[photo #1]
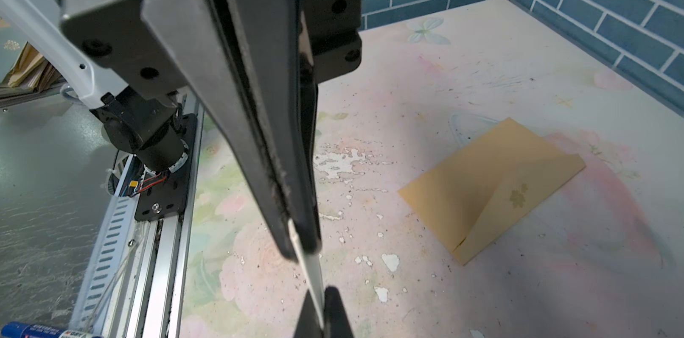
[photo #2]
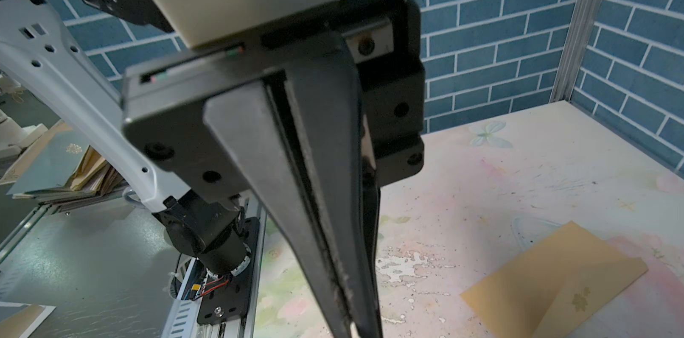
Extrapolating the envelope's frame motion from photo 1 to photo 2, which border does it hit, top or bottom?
bottom
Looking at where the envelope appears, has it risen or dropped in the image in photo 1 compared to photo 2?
risen
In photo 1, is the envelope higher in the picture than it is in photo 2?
yes
